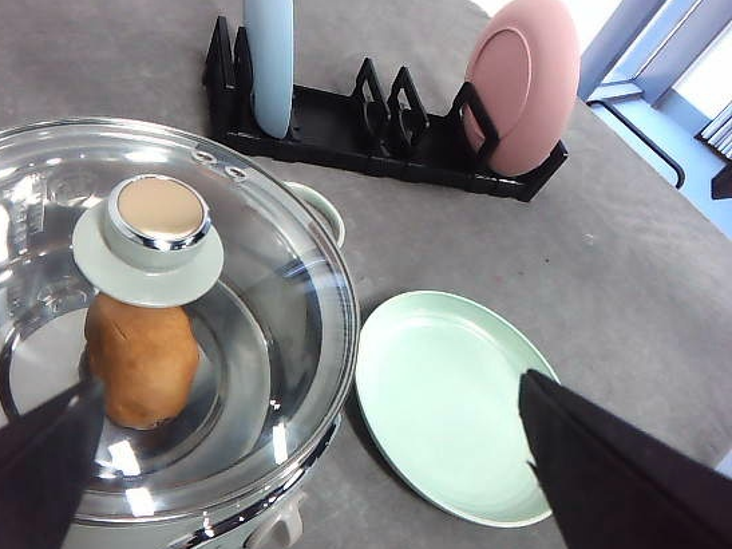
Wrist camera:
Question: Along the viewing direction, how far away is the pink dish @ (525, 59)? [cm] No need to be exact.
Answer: 64 cm, roughly.

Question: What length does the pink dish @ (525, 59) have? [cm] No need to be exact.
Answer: Somewhere around 17 cm.

